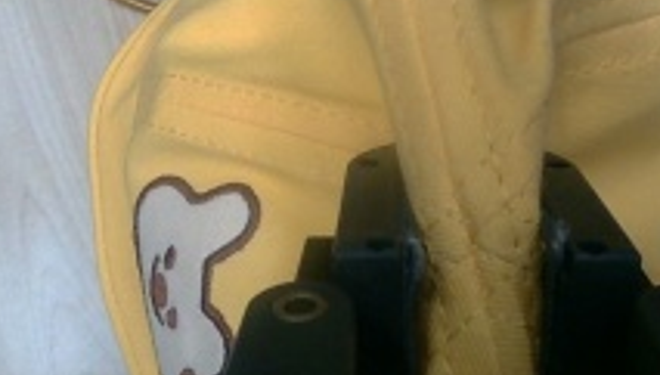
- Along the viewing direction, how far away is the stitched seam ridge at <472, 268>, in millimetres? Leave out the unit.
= 84
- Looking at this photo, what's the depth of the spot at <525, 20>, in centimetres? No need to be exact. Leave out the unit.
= 10
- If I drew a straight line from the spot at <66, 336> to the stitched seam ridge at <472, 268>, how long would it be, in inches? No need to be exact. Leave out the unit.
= 9
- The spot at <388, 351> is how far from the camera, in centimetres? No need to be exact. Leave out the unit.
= 8
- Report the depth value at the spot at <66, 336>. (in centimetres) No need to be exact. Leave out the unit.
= 28
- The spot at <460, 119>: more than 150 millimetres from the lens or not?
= no
